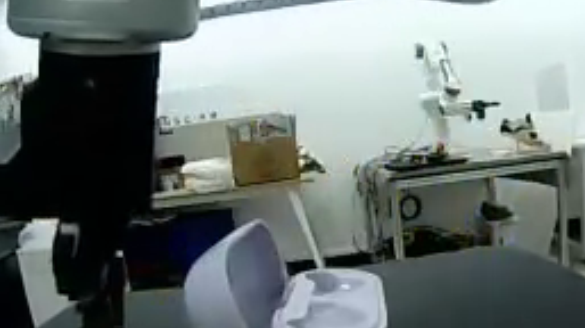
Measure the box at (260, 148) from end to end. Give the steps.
Physical size: about 34.3 cm
Opposite edges: (231, 153), (296, 144)
Size in pixels = sqrt((296 - 231)^2 + (153 - 144)^2) = 66 px
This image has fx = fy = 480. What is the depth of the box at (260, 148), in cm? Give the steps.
Depth = focal length * physical size / size in pixels = 480 * 34.3 / 66 = 249.5 cm
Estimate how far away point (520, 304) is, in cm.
47.0
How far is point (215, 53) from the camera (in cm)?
304.2
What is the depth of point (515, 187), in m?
3.01
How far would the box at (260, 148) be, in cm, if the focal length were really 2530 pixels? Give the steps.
Depth = focal length * physical size / size in pixels = 2530 * 34.3 / 66 = 1314.8 cm
